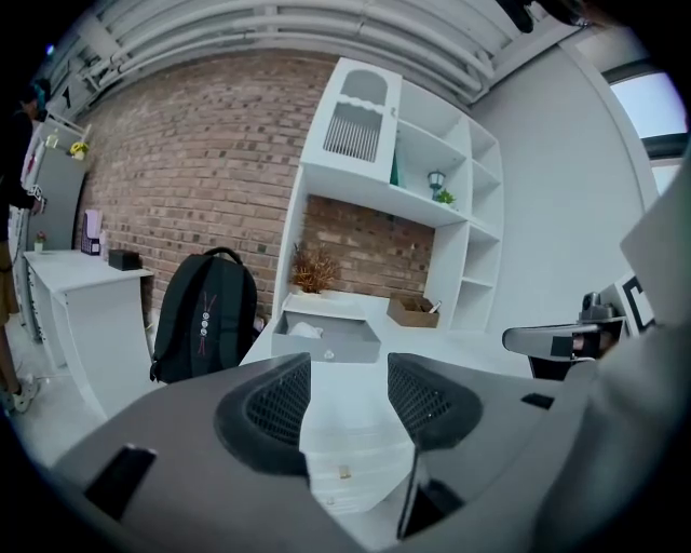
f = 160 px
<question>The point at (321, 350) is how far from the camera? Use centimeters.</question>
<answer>About 32.1 centimeters.</answer>
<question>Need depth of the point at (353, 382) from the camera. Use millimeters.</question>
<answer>About 278 millimeters.</answer>
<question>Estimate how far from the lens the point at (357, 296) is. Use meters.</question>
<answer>About 0.774 meters.</answer>
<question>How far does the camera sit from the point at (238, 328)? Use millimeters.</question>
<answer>About 428 millimeters.</answer>
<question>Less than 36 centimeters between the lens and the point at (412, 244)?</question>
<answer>No.</answer>
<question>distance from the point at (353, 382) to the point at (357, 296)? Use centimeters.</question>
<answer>About 50.7 centimeters.</answer>
